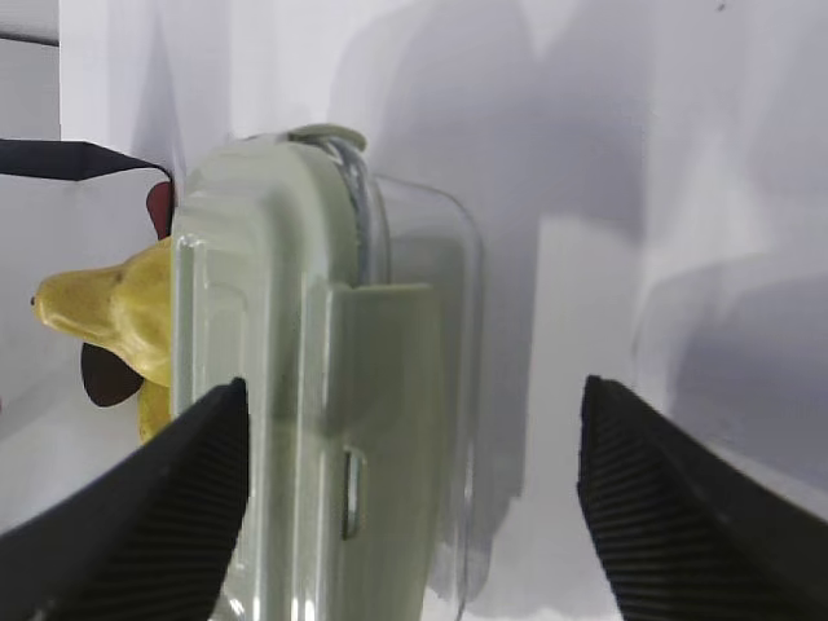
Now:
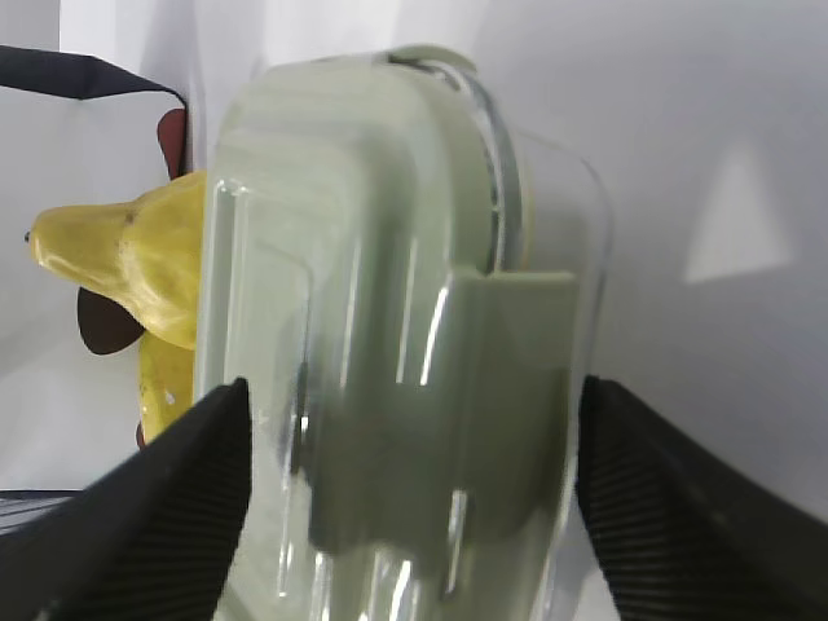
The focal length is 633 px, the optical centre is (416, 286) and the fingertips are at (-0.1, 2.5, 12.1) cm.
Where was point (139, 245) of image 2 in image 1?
[127, 300]
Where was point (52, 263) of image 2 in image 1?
[54, 321]
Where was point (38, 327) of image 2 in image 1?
[46, 386]
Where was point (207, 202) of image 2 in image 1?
[172, 255]
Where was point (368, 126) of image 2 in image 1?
[273, 187]
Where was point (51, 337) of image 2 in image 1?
[58, 393]
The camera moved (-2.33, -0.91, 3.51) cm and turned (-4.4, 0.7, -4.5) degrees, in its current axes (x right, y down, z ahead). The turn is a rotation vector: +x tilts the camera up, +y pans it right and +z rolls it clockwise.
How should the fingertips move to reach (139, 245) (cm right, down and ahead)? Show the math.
Same point in image 1: (127, 300)
Lens distortion: small
Without the rotation = (127, 300) rotated by (4.4, -0.7, 4.5) degrees = (119, 228)
Parallax in x = 119 − 139 = -20 px
Pixels from centre = 119 − 416 = -297 px
Depth = (focal length × move right − pixels from centre × move ahead) ÷ parallax = (633 × (-2.33) − (-297) × 3.51) ÷ (-20) = (-1474.89 − (-1042.47)) ÷ (-20) = -432.42 ÷ (-20) = 21.6 cm
Right of the camera = (x − centre x) × depth ÷ focal length = (139 − 416) × 21.6 ÷ 633 = -9.5 cm
Down from the camera = (y − centre y) × depth ÷ focal length = (245 − 286) × 21.6 ÷ 633 = -1.4 cm
From the fingertips = (right, down, depth) − fingertips = (-9.5, -1.4, 21.6) − (-0.1, 2.5, 12.1) = (-9.4, -3.9, 9.5) cm
Between the fingers? no
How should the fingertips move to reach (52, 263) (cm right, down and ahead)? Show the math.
Same point in image 1: (54, 321)
Lens distortion: small
Without the rotation = (54, 321) rotated by (4.4, -0.7, 4.5) degrees = (44, 243)
Parallax in y = 243 − 263 = -20 px
Pixels from centre = 243 − 286 = -43 px
Depth = (focal length × move down − pixels from centre × move ahead) ÷ parallax = (633 × (-0.91) − (-43) × 3.51) ÷ (-20) = (-576.03 − (-150.93)) ÷ (-20) = -425.1 ÷ (-20) = 21.3 cm
Right of the camera = (x − centre x) × depth ÷ focal length = (52 − 416) × 21.3 ÷ 633 = -12.2 cm
Down from the camera = (y − centre y) × depth ÷ focal length = (263 − 286) × 21.3 ÷ 633 = -0.8 cm
From the fingertips = (right, down, depth) − fingertips = (-12.2, -0.8, 21.3) − (-0.1, 2.5, 12.1) = (-12.1, -3.3, 9.2) cm
Between the fingers? no
